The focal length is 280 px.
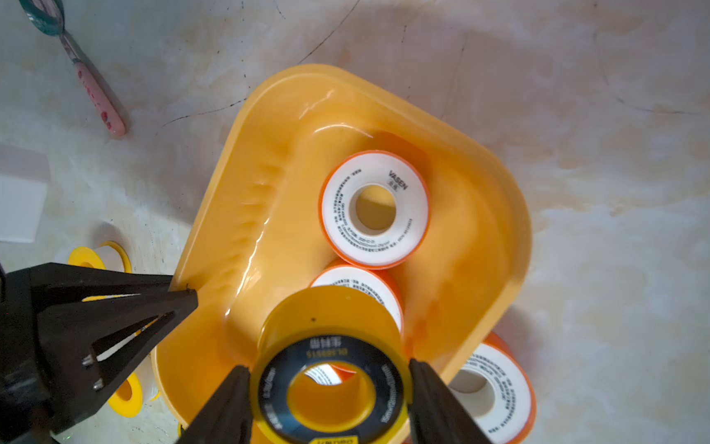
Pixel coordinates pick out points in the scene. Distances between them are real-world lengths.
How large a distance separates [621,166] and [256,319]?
273 mm

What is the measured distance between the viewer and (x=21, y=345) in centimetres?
10.9

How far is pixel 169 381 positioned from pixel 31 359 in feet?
0.33

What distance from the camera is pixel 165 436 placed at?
0.949 feet

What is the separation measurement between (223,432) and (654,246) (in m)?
0.23

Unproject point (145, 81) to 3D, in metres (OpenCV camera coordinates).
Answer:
(-0.198, -0.124, 0.244)

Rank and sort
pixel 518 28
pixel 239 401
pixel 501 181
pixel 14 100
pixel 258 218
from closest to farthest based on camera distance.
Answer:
1. pixel 239 401
2. pixel 501 181
3. pixel 518 28
4. pixel 258 218
5. pixel 14 100

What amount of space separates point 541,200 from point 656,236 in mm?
60

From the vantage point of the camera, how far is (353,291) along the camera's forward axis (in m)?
0.09

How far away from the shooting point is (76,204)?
0.926ft

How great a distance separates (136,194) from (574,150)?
14.22 inches

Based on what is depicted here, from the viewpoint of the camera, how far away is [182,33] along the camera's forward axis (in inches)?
9.03

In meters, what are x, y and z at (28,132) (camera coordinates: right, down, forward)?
(-0.382, -0.097, 0.288)

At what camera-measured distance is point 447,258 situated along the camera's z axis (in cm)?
19.7

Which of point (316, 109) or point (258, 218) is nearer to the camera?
point (316, 109)

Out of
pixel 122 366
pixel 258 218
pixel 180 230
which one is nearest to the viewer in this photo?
pixel 122 366

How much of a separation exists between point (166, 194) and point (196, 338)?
13.1cm

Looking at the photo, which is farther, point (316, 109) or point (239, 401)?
point (316, 109)

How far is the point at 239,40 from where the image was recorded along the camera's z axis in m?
0.22

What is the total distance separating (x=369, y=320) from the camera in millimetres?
86

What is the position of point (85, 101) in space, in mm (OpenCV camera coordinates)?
(-280, -117, 263)

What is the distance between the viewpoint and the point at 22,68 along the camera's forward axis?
0.28m
